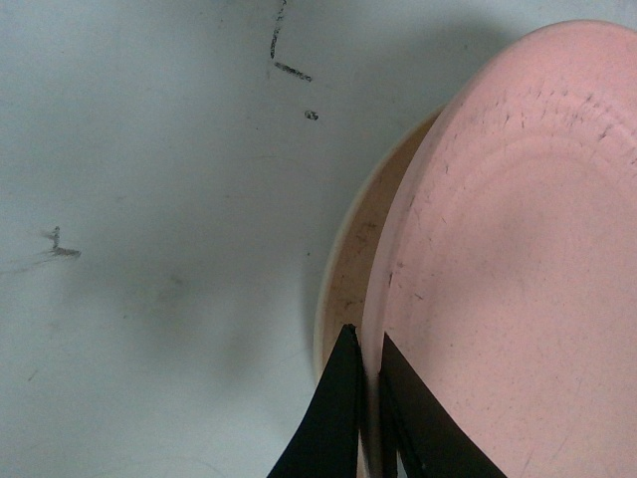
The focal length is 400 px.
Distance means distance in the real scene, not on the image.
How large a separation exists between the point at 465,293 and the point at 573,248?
6.0 cm

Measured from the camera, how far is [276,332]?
0.478 feet

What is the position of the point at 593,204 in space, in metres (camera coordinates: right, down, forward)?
(0.115, -0.017, 0.164)

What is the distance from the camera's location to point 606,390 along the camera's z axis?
0.16 meters

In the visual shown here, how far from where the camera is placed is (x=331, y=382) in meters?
0.08

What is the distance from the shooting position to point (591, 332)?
15.9 cm

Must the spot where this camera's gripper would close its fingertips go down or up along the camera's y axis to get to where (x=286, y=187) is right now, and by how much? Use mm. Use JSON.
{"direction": "up", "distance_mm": 43}

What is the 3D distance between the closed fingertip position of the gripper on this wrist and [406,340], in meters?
0.03

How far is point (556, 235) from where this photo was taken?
152mm

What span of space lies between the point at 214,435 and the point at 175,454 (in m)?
0.01

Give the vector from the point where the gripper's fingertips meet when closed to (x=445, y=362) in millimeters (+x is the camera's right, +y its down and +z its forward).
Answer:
(32, 17, 26)

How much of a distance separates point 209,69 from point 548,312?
0.15 m

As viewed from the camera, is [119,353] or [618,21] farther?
[618,21]

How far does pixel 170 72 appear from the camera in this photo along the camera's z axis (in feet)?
0.44

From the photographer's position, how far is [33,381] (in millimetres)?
118

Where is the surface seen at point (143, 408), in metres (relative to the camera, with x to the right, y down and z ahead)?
(-0.057, 0.054, 0.130)

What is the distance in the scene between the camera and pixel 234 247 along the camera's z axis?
141 mm

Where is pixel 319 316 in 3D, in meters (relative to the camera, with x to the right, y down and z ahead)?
(0.001, 0.027, 0.149)

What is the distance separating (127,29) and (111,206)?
5.9 centimetres

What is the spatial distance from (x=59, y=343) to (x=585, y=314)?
0.19m

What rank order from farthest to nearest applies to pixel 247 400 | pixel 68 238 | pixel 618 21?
pixel 618 21 > pixel 247 400 > pixel 68 238

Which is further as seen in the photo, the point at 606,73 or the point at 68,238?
the point at 606,73

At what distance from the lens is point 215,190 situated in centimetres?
13.9

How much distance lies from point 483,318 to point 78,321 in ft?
0.43

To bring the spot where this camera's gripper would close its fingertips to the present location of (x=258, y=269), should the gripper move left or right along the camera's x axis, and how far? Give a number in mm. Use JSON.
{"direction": "left", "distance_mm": 31}

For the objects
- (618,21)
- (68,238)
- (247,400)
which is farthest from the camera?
(618,21)

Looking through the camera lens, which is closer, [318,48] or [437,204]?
[437,204]
